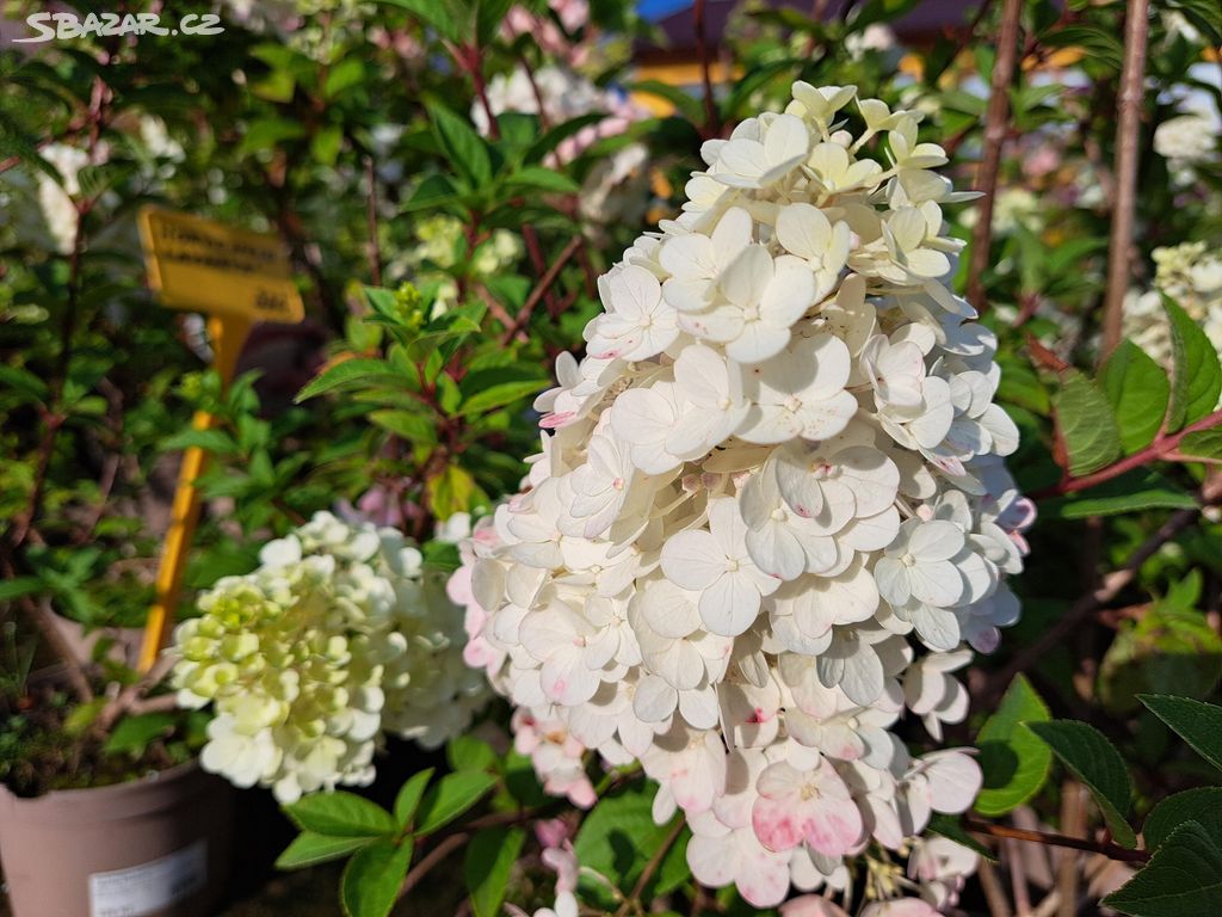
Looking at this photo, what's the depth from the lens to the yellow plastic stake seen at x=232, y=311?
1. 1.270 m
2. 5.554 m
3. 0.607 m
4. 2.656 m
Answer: 3. 0.607 m
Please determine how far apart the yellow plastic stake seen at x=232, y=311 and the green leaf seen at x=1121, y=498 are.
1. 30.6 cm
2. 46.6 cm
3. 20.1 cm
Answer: 2. 46.6 cm
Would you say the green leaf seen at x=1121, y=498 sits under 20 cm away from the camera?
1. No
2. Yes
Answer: 1. No
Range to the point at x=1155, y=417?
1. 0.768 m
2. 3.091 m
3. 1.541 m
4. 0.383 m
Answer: 4. 0.383 m
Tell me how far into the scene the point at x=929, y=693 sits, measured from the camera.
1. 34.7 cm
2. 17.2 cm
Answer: 1. 34.7 cm
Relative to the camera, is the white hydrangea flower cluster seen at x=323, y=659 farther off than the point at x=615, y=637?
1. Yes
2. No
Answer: 1. Yes
